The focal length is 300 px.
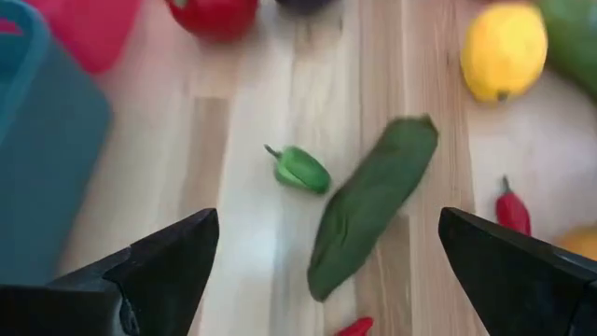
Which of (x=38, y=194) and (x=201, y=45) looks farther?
(x=201, y=45)

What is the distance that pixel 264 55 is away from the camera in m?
0.245

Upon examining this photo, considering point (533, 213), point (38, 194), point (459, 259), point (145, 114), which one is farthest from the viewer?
point (145, 114)

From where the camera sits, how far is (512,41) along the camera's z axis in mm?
186

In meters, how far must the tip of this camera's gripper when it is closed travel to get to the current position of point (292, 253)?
0.096

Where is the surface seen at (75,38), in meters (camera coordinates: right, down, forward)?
(-0.158, -0.093, 0.209)

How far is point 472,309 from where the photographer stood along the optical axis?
0.181 m

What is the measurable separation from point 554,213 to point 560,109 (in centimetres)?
7.7

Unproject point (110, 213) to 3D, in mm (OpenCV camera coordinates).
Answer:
(-136, 30, 213)

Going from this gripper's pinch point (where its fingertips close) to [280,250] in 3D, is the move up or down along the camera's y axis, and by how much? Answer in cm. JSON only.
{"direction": "down", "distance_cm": 3.3}

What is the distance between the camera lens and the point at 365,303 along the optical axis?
186 mm

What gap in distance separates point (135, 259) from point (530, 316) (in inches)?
3.63

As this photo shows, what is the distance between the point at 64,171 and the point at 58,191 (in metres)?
0.013

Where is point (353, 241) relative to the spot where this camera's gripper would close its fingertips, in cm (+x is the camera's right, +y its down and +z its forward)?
(1.9, 2.0, 6.1)

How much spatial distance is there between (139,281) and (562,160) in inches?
10.07

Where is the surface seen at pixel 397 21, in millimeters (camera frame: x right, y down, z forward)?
(79, -123, 246)

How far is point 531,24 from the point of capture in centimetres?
18.9

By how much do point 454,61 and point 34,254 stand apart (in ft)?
1.031

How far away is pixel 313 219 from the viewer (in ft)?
0.666

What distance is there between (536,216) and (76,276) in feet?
0.785

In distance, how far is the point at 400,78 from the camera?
230 mm

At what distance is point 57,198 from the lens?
190mm

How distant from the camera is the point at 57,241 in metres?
0.197

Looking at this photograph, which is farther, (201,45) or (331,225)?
(201,45)

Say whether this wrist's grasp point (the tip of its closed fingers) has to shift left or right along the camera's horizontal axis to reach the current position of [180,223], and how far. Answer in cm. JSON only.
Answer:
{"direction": "left", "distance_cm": 4.7}

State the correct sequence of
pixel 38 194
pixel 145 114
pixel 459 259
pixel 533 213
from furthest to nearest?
pixel 145 114
pixel 533 213
pixel 38 194
pixel 459 259
